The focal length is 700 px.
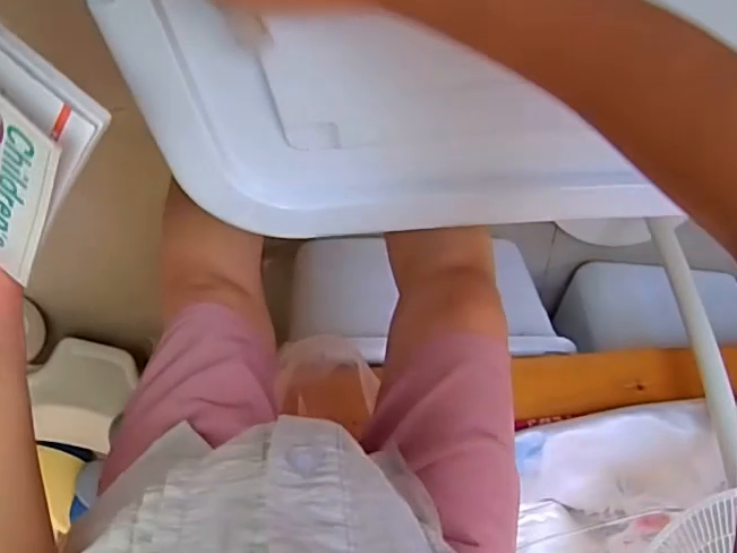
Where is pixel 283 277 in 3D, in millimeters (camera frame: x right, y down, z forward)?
(-148, 3, 1212)

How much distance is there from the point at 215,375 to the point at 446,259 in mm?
242

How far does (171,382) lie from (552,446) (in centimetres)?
54.8

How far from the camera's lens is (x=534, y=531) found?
91.9 cm

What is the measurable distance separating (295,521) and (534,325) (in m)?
0.940

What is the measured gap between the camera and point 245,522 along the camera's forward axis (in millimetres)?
194

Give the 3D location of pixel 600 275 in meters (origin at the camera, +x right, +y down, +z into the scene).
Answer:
(0.443, -0.015, 1.266)

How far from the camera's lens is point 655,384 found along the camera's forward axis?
3.232 feet

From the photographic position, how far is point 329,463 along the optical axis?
0.213 meters

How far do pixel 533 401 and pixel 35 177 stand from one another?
0.804 meters

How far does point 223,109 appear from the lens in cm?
44.4

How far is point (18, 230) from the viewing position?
351 mm

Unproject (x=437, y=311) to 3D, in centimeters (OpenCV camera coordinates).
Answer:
(6.1, 2.9, 61.9)

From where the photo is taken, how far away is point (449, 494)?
51.4 cm

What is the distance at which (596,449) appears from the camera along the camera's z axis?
915mm

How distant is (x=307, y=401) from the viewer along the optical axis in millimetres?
894
